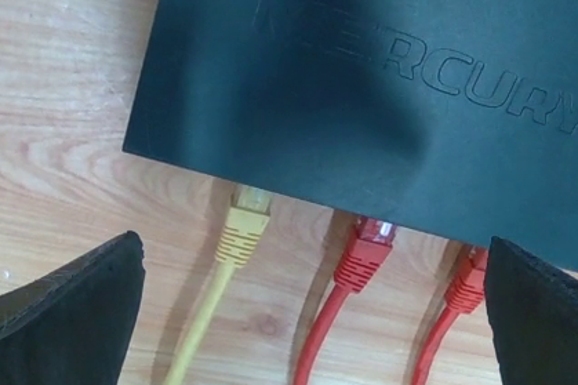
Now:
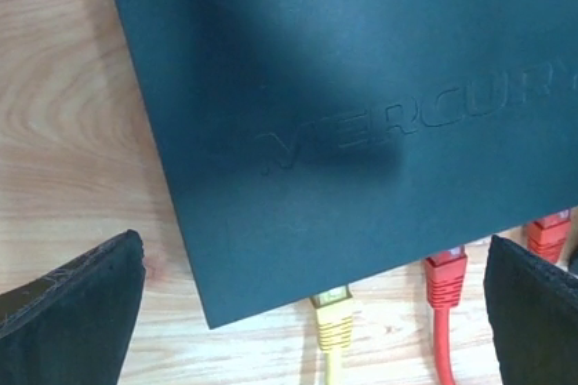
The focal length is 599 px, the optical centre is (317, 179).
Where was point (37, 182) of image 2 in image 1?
[210, 248]
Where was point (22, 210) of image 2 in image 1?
[193, 265]
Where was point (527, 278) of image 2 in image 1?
on the gripper
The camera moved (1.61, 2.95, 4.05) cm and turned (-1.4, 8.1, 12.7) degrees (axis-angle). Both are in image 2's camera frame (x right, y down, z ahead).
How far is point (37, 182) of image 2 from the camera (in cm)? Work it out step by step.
Same point in image 1: (210, 248)
Lens distortion: small
Corrected for the turn = (210, 248) rotated by (1.4, -8.1, -12.7) degrees = (138, 267)
Parallax in x = 138 - 37 = 101 px
Pixels from centre = 138 - 317 = -179 px
Depth = (focal length × move right - pixels from centre × move ahead) / parallax = (599 × 1.61 - (-179) × 4.05) / 101 = (964.39 - (-724.95)) / 101 = 1689.34 / 101 = 16.7 cm
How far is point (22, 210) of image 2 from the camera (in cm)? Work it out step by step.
Same point in image 1: (193, 265)
Lens distortion: small
Corrected for the turn = (193, 265) rotated by (1.4, -8.1, -12.7) degrees = (124, 289)
Parallax in x = 124 - 22 = 102 px
Pixels from centre = 124 - 317 = -193 px
Depth = (focal length × move right - pixels from centre × move ahead) / parallax = (599 × 1.61 - (-193) × 4.05) / 102 = (964.39 - (-781.65)) / 102 = 1746.04 / 102 = 17.1 cm
